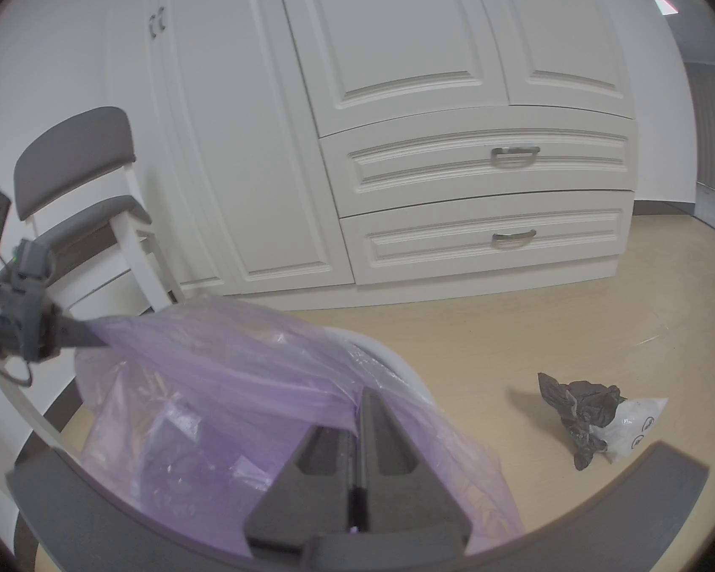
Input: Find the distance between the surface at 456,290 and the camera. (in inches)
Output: The distance between the lens and the surface at 456,290 is 21.5 in.
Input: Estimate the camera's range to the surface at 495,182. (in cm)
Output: The estimated depth of the surface at 495,182 from the camera is 38.4 cm.
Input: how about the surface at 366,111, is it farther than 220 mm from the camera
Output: yes
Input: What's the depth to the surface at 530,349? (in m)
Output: In camera coordinates, the surface at 530,349 has a depth of 0.366 m.
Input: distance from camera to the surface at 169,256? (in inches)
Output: Looking through the camera, the surface at 169,256 is about 26.1 in away.
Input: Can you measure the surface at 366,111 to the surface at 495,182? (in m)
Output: distance from the surface at 366,111 to the surface at 495,182 is roughly 0.301 m
